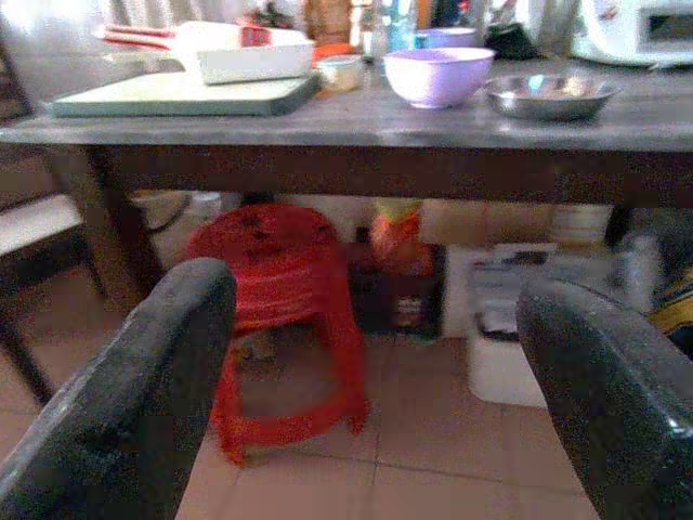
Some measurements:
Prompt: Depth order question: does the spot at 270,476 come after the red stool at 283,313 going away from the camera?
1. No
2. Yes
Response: 2

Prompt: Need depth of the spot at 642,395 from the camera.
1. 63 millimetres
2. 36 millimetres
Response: 1

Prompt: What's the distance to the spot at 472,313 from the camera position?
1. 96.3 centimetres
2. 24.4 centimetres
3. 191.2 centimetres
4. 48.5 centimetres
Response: 1

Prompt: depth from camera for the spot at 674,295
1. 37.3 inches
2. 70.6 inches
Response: 1

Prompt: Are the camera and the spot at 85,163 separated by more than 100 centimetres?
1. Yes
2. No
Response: 2

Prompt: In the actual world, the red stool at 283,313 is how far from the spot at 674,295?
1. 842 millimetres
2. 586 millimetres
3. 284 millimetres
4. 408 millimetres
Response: 1

